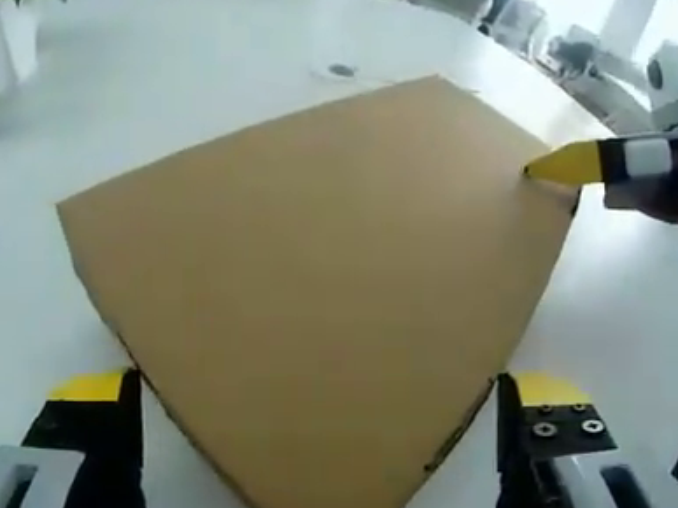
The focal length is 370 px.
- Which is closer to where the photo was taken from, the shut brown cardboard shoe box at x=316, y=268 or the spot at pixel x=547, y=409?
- the spot at pixel x=547, y=409
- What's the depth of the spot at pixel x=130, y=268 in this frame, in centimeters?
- approx. 11.1 centimeters
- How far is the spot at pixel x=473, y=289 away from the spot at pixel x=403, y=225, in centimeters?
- approx. 3.9 centimeters
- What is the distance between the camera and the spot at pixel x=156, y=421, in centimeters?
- approx. 15.5 centimeters
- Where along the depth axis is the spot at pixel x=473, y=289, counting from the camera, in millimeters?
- approx. 139 millimeters
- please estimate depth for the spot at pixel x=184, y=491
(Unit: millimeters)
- approx. 138 millimeters
